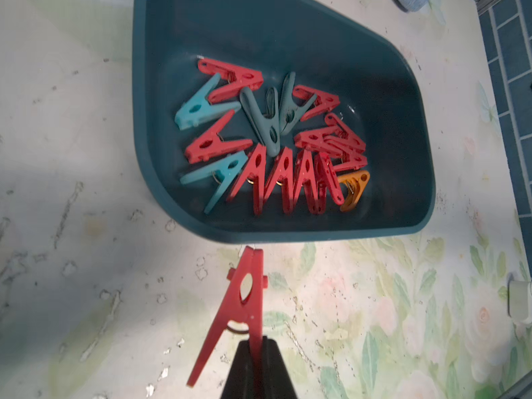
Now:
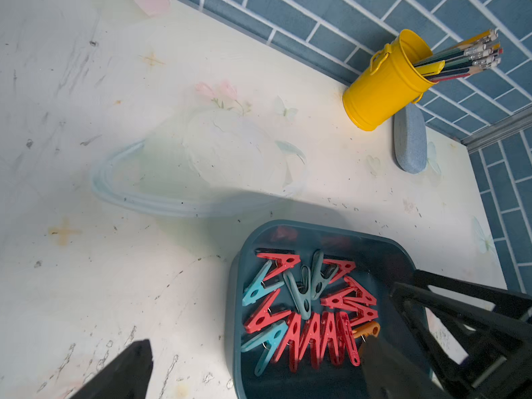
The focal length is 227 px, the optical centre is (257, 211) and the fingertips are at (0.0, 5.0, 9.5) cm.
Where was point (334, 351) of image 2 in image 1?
[313, 195]
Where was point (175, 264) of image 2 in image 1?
[64, 59]
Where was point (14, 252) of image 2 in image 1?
out of view
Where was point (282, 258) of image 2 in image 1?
[235, 72]
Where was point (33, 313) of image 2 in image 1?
out of view
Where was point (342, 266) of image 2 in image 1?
[322, 99]
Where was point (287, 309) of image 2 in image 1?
[245, 139]
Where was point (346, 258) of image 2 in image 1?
[327, 91]
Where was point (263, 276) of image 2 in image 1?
[208, 90]
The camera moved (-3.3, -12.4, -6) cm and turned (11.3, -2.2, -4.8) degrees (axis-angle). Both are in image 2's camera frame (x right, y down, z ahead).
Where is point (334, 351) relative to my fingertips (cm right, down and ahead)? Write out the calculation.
In image 1: (313, 195)
Lens distortion: small, but non-square pixels can throw off triangulation
Depth: about 27.0 cm
Right of the camera: about 9.2 cm
Down from the camera: about 15.6 cm
From the fingertips = (right, down, depth) - fingertips = (9.2, 15.6, 27.0) - (0.0, 5.0, 9.5) = (9.2, 10.6, 17.5) cm
Between the fingers? no
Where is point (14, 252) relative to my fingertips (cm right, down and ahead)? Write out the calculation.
In image 1: out of view, so can't triangulate
Depth: about 18.5 cm
Right of the camera: about -19.9 cm
Down from the camera: about 3.1 cm
From the fingertips = (right, down, depth) - fingertips = (-19.9, 3.1, 18.5) - (0.0, 5.0, 9.5) = (-19.9, -1.9, 9.0) cm
Between the fingers? no
